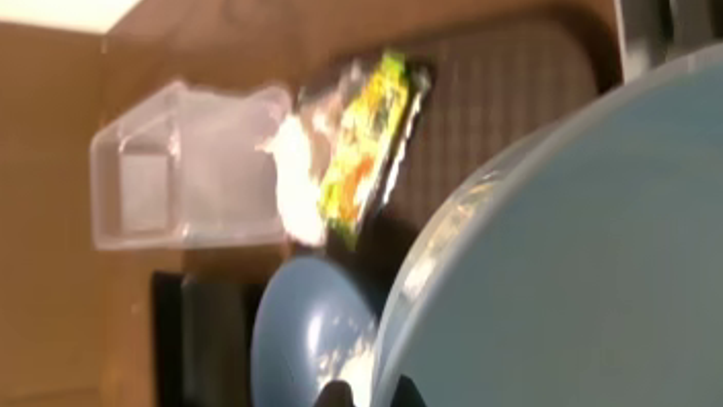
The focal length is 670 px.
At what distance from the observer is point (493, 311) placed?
12.4cm

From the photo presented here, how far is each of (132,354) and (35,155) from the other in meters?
0.37

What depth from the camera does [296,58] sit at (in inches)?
23.21

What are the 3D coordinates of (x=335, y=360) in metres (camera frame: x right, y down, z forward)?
(-0.020, 0.125, 0.532)

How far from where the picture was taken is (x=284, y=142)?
471mm

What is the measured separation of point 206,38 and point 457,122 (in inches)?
17.27

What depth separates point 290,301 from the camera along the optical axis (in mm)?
532

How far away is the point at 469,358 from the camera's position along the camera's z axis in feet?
0.41

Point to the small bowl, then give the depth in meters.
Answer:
[691,297], 0.133 meters

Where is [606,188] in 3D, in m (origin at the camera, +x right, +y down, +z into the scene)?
(0.045, -0.003, 0.121)

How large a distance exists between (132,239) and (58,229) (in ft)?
1.69

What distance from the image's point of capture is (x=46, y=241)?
109.2cm

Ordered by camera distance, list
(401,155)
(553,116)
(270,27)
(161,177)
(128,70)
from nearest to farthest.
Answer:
(553,116)
(401,155)
(270,27)
(161,177)
(128,70)

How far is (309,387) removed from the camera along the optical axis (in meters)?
0.56

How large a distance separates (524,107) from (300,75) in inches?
10.28

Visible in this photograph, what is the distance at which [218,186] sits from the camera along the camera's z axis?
57.1 centimetres

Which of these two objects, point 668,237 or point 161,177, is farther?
point 161,177
